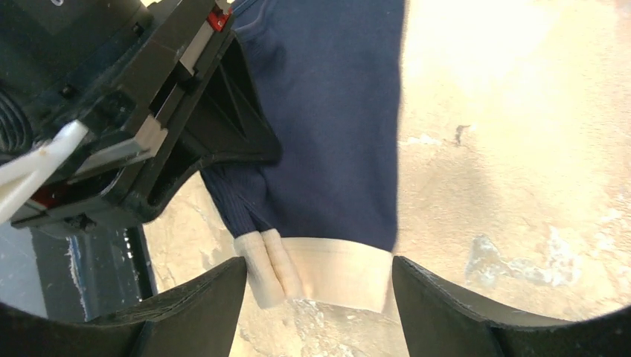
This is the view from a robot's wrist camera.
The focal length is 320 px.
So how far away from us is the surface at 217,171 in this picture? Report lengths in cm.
15.6 centimetres
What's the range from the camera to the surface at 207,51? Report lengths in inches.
4.8 inches
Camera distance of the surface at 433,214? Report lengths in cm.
19.8 centimetres
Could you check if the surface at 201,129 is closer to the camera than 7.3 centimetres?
No
